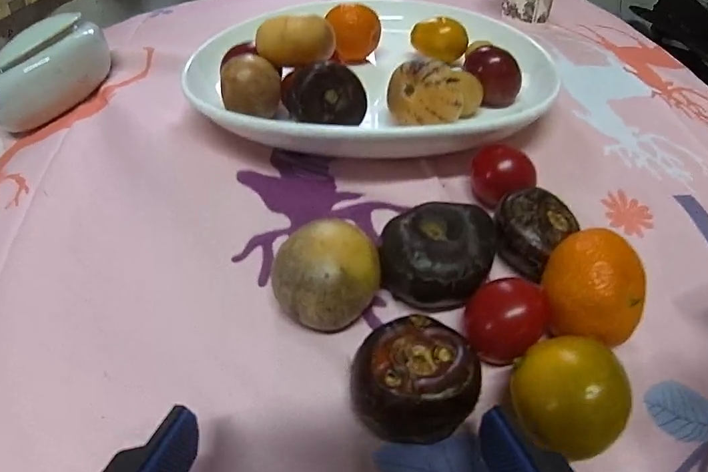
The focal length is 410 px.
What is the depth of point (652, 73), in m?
0.271
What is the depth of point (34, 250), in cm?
18.6
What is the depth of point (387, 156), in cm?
18.9
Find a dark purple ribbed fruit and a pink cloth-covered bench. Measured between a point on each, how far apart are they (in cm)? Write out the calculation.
Dark purple ribbed fruit: at (416, 380), depth: about 12.0 cm
Pink cloth-covered bench: at (71, 275), depth: about 17.5 cm
Difference in the image plane: about 16.1 cm
Depth difference = 17.5 - 12.0 = 5.5 cm
Distance = sqrt(difference in the image plane^2 + depth difference^2) = sqrt(16.1^2 + 5.5^2) = 17.0 cm
